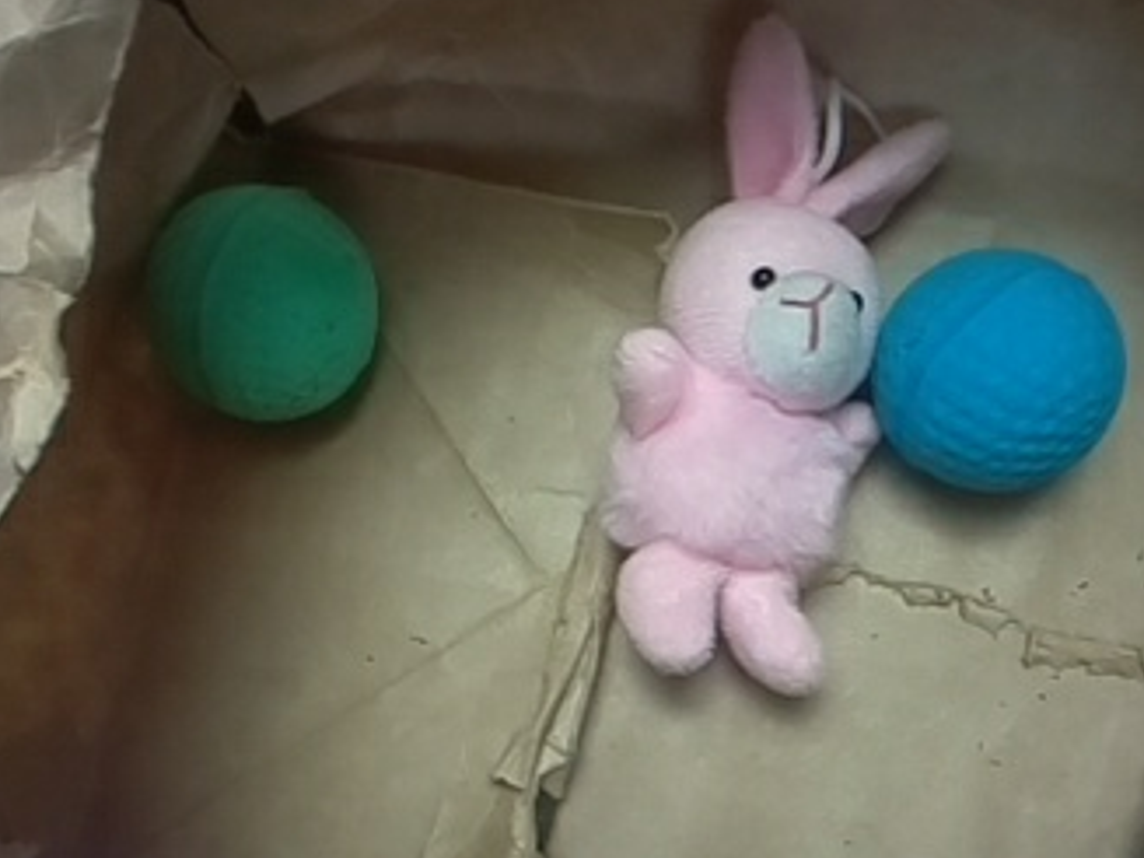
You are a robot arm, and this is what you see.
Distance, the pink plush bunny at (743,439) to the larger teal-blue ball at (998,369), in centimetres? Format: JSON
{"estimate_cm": 4.2}
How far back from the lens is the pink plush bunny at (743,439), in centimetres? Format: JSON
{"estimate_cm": 18.6}
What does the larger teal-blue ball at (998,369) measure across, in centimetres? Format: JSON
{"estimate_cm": 4.0}
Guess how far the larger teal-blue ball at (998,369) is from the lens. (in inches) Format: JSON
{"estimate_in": 7.2}
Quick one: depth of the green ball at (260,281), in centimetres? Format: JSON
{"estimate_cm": 19.7}
